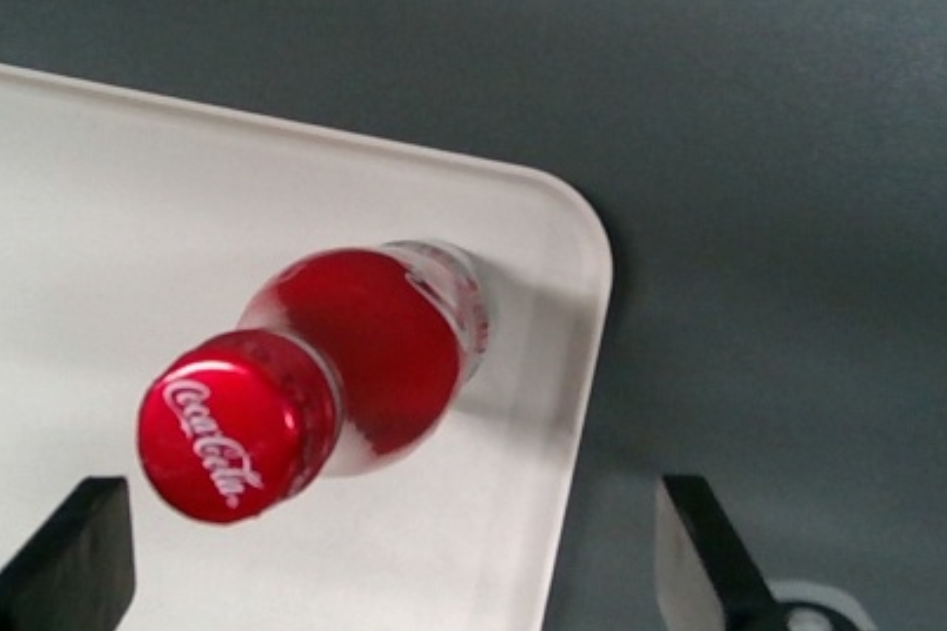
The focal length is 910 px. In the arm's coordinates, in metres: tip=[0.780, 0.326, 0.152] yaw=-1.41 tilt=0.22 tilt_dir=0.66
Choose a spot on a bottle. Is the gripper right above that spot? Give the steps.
Bottle: at (316, 380)
Going straight down, the gripper lands at: (419, 440)
Gap right in the picture: about -0.010 m
Gap up in the picture: about 0.021 m
Picture right, in the arm's axes = (cos(yaw), sin(yaw)) = (cos(-1.41), sin(-1.41)) = (0.160, -0.987)
Picture up, in the arm's axes = (-sin(yaw), cos(yaw)) = (0.987, 0.160)
Move = gap right * picture right + gap up * picture up = -0.010 * (0.160, -0.987) + 0.021 * (0.987, 0.160) = (0.019, 0.013) m
Target = tip + move = (0.780, 0.326) + (0.019, 0.013) = (0.799, 0.339) m
Length of the move = sqrt(0.019^2 + 0.013^2) = 0.023 m
Lined up (within 0.02 m)? 0.023 >= 0.02, so no
